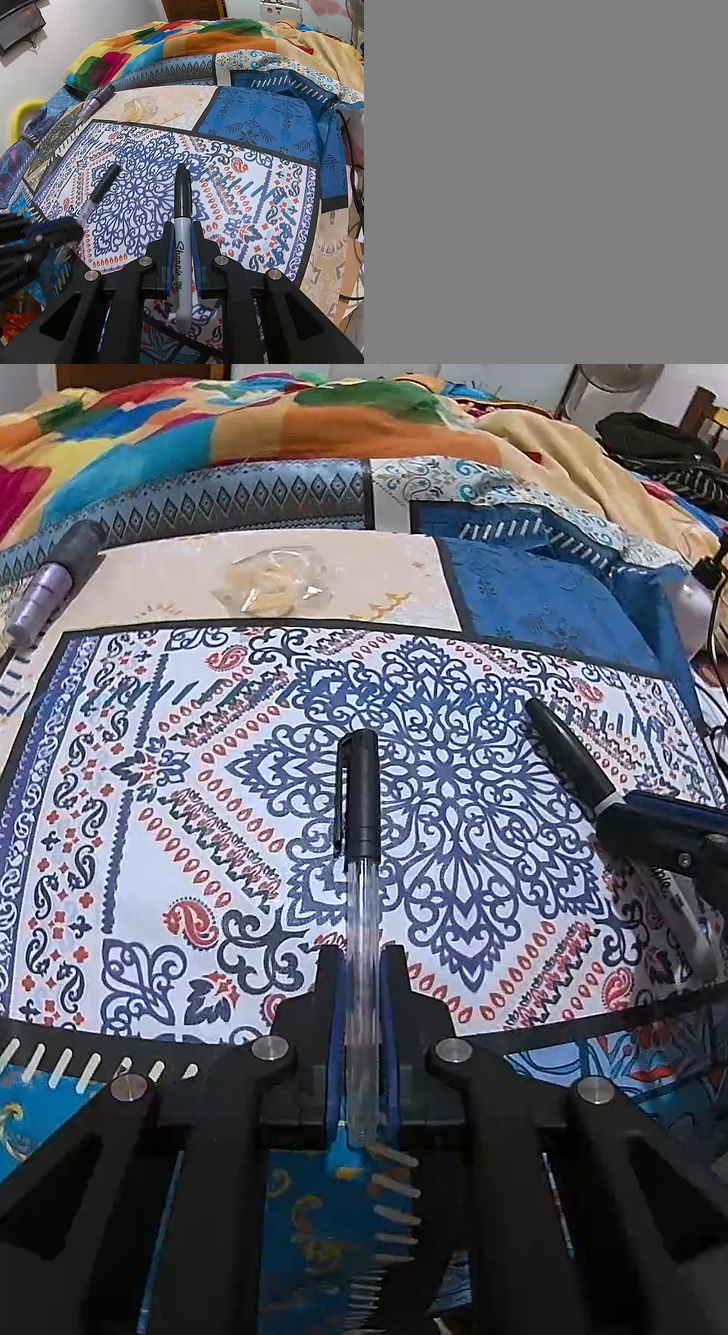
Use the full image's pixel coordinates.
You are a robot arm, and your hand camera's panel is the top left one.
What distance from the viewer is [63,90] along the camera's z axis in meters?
0.533

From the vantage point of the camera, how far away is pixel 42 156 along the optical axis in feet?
0.872

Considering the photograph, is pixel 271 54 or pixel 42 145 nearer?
pixel 271 54

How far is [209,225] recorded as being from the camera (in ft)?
0.409

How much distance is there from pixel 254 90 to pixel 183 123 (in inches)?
4.31

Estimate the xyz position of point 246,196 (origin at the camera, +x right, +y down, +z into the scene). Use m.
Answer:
(0.050, 0.012, 0.129)

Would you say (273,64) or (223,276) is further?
(273,64)

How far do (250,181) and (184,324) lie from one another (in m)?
0.119

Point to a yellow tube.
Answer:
(23,112)

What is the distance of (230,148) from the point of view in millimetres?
156

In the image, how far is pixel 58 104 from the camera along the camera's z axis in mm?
511

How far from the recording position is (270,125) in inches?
6.22

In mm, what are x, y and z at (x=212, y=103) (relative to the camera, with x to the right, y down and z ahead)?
(38, -97, 196)

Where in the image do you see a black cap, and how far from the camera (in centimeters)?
[183, 212], 12.0 centimeters

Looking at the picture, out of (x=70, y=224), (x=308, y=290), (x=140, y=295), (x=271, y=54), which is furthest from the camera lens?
(x=271, y=54)

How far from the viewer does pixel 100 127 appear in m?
0.233

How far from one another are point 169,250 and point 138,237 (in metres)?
0.055

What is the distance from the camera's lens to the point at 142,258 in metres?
0.076

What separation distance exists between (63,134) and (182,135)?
26.2 cm
